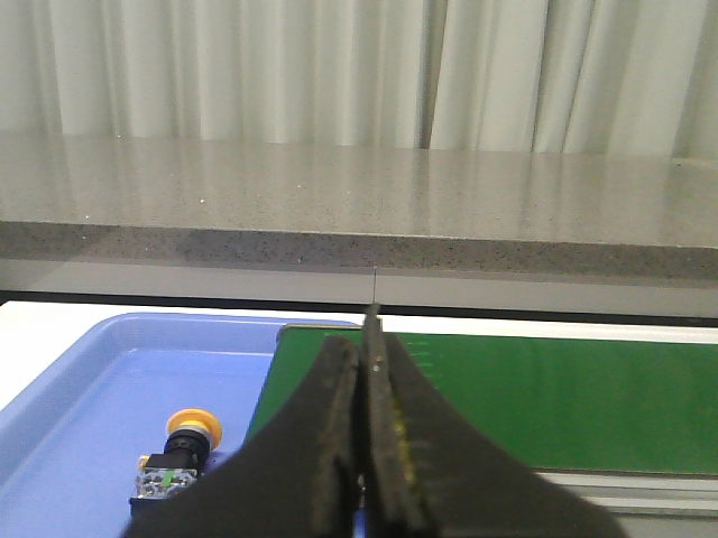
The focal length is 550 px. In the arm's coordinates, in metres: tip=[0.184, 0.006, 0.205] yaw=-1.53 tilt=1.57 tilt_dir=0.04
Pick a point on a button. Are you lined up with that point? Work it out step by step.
Button: at (178, 451)
Spot straight below the gripper: below the picture
Error right in the picture ≈ -0.100 m
Error up in the picture ≈ 0.183 m
Picture right, in the arm's axes = (cos(yaw), sin(yaw)) = (cos(-1.53), sin(-1.53)) = (0.041, -0.999)
Picture up, in the arm's axes = (-sin(yaw), cos(yaw)) = (0.999, 0.041)
Move = error right × picture right + error up × picture up = -0.100 × (0.041, -0.999) + 0.183 × (0.999, 0.041) = (0.179, 0.107) m
New position = tip + move = (0.184, 0.006) + (0.179, 0.107) = (0.363, 0.113) m
Distance to move = √(0.179² + 0.107²) = 0.209 m
Lined up (within 0.02 m)? 0.209 ≥ 0.02, so no
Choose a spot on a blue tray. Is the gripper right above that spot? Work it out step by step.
Blue tray: at (91, 381)
Spot straight below the gripper: below the picture
Error right in the picture ≈ -0.200 m
Error up in the picture ≈ 0.288 m
Picture right, in the arm's axes = (cos(yaw), sin(yaw)) = (cos(-1.53), sin(-1.53)) = (0.041, -0.999)
Picture up, in the arm's axes = (-sin(yaw), cos(yaw)) = (0.999, 0.041)
Move = error right × picture right + error up × picture up = -0.200 × (0.041, -0.999) + 0.288 × (0.999, 0.041) = (0.280, 0.212) m
New position = tip + move = (0.184, 0.006) + (0.280, 0.212) = (0.464, 0.218) m
Distance to move = √(0.280² + 0.212²) = 0.351 m
Lined up (within 0.02 m)? 0.351 ≥ 0.02, so no
